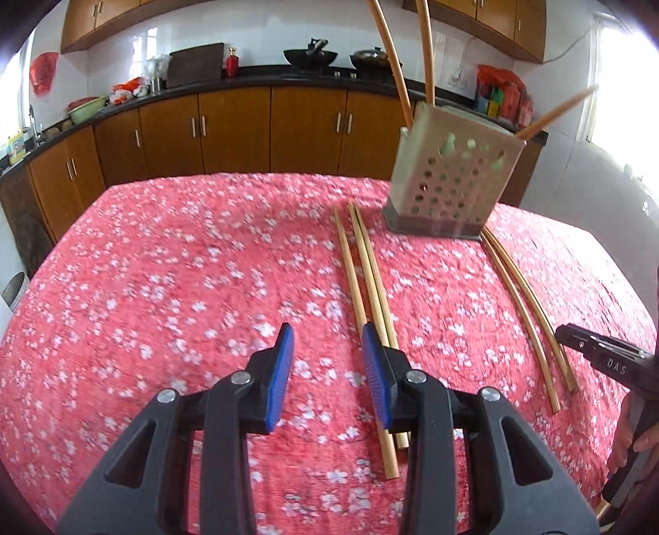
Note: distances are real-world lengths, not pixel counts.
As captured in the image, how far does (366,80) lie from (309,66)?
34.0 centimetres

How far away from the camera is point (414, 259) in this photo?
242 mm

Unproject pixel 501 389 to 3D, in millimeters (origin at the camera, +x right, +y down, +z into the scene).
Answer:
(130, 91, 142)

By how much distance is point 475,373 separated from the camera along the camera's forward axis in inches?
6.05

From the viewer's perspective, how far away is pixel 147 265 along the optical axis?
0.20m

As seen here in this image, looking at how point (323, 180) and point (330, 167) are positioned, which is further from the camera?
point (330, 167)

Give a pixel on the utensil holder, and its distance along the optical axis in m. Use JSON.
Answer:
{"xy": [453, 185], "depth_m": 0.232}

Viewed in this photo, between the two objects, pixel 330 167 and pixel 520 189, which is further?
pixel 520 189

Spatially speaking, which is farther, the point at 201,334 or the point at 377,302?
the point at 377,302

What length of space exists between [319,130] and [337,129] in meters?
0.10

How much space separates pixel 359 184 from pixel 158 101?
52.13 inches

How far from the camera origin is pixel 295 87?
39.38 inches

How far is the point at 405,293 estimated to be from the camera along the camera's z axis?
20.8 centimetres

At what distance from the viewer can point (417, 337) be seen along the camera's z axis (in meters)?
0.18

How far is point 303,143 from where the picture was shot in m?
1.22

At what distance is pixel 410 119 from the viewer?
19.8cm

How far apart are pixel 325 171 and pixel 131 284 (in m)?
1.31

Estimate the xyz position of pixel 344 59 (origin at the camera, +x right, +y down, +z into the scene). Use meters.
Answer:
(0.110, -1.432, 1.286)
